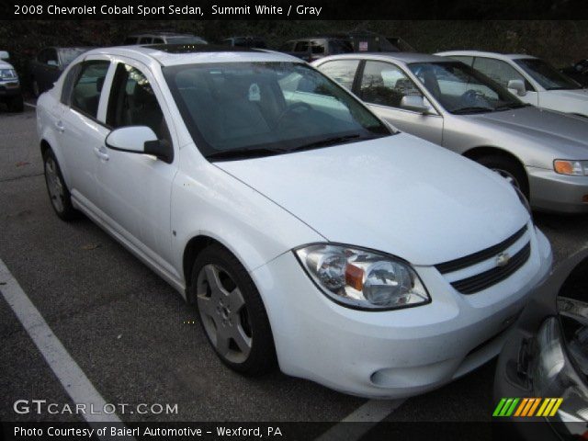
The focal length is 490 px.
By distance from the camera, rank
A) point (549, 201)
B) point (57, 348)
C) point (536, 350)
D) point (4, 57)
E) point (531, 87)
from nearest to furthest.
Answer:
point (536, 350)
point (57, 348)
point (549, 201)
point (531, 87)
point (4, 57)

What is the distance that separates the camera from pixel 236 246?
7.45ft

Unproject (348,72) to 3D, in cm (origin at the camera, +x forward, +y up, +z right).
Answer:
(584, 177, 65)

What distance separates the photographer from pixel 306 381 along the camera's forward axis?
2529mm

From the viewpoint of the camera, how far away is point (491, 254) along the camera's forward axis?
7.34 feet

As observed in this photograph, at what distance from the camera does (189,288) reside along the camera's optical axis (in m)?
2.79

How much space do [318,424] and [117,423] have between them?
0.93 m

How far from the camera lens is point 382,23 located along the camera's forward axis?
27.1 m

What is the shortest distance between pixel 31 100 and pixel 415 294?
14.4 metres

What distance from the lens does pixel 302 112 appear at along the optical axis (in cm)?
322

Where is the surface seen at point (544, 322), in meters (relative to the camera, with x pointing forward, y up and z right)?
(1.83, -0.38, 0.93)

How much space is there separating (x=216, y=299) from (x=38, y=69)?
12.3 metres

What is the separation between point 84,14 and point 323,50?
358 inches

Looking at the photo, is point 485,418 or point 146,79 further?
point 146,79

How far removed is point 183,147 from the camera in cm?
270

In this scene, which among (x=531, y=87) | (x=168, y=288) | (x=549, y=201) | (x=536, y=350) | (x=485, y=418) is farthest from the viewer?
(x=531, y=87)

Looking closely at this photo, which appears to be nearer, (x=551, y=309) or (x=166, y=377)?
(x=551, y=309)

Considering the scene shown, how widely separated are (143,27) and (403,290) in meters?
19.1

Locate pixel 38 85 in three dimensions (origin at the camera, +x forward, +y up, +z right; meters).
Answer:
(12.69, 3.49, -6.63)

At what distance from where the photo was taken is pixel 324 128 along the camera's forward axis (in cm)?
316

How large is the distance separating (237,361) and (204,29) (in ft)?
66.1

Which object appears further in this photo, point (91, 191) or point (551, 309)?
point (91, 191)

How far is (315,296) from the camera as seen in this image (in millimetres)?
2008
